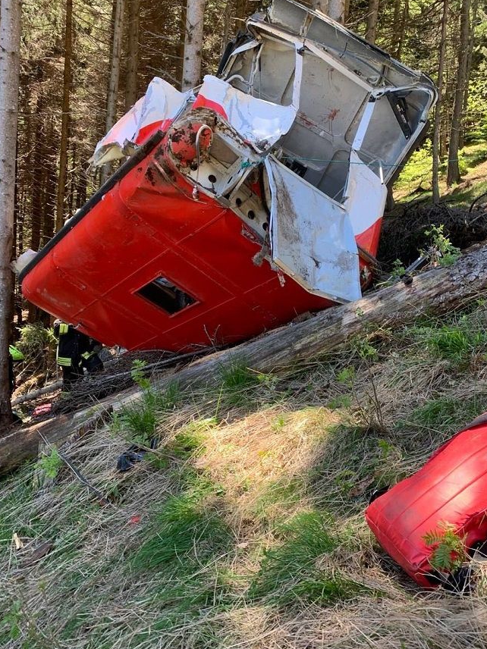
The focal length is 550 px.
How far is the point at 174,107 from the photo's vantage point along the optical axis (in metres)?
6.59

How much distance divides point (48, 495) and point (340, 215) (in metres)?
3.61

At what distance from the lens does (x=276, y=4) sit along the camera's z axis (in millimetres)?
7242

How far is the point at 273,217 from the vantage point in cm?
460

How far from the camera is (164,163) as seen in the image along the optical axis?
187 inches

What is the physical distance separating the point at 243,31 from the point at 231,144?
366 centimetres

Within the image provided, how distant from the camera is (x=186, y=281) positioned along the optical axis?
5.37m

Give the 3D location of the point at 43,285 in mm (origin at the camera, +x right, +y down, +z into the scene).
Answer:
(-2052, -402, 5689)

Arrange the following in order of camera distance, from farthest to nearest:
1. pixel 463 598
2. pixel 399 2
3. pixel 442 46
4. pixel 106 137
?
pixel 399 2, pixel 442 46, pixel 106 137, pixel 463 598

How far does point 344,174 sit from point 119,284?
3759 mm

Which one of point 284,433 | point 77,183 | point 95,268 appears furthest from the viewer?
point 77,183

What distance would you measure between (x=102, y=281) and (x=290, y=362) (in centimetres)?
210

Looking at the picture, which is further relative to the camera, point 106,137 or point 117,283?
point 106,137

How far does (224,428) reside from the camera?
413cm

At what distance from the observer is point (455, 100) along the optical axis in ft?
53.3

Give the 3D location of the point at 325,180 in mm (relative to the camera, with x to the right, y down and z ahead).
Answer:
(1131, -1992, 7646)

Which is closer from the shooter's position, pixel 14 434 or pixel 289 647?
pixel 289 647

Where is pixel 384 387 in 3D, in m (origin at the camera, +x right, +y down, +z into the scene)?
(1.01, 0.45, 3.96)

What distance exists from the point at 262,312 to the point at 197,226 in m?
1.21

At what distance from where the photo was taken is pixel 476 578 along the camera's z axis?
7.32 ft

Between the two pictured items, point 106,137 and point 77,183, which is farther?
point 77,183

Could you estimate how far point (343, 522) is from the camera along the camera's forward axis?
114 inches

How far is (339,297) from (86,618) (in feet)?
10.3
